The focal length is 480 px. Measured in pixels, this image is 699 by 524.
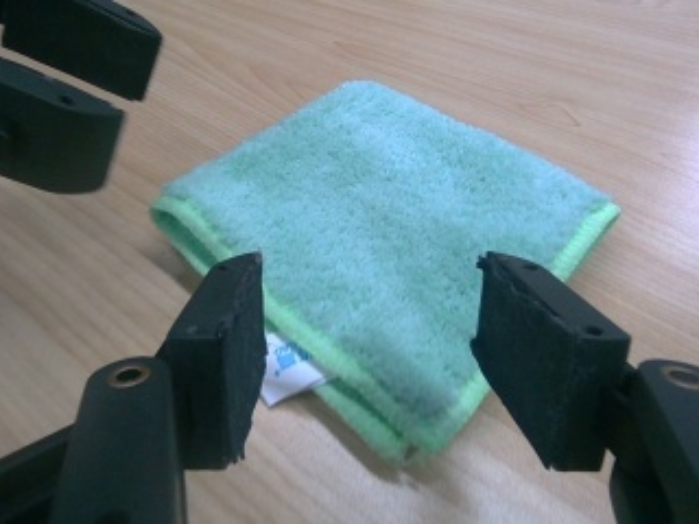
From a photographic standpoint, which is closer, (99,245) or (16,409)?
(16,409)

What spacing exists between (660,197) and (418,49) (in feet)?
0.54

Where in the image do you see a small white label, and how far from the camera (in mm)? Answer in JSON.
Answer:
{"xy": [289, 372], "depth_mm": 137}

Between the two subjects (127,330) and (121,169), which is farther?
(121,169)

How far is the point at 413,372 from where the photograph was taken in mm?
131

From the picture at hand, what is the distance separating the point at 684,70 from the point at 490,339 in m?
0.26

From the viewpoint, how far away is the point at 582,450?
0.08 m

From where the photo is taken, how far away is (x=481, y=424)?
0.14m

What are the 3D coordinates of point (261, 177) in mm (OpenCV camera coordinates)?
(-33, -31, 175)

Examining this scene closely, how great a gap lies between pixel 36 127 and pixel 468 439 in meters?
0.13

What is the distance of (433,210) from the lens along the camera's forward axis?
0.550ft

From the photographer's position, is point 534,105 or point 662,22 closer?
point 534,105

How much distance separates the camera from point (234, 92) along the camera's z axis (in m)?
0.27

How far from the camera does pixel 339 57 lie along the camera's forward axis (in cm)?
28.8

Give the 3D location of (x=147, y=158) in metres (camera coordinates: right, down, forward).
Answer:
(-0.099, -0.051, 0.227)

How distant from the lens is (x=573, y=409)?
74mm

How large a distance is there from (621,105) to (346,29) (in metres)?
0.17

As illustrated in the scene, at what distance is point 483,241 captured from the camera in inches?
6.23
